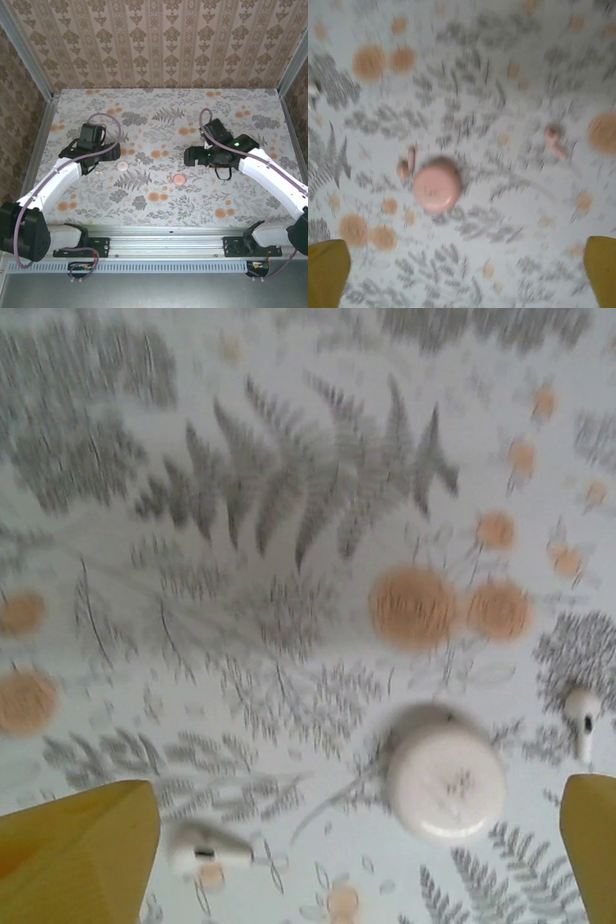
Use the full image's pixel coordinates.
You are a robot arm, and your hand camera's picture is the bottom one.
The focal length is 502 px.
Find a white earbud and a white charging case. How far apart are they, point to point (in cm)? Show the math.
White earbud: at (207, 851), depth ≈ 19.7 cm
White charging case: at (448, 780), depth ≈ 19.8 cm
Difference in the image plane ≈ 10.0 cm
Depth difference = 19.8 - 19.7 = 0.1 cm
Distance = √(difference in the image plane² + depth difference²) = √(10.0² + 0.1²) = 10.0 cm
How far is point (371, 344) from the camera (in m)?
0.260
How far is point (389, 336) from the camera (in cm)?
26.2
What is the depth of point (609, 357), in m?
0.270
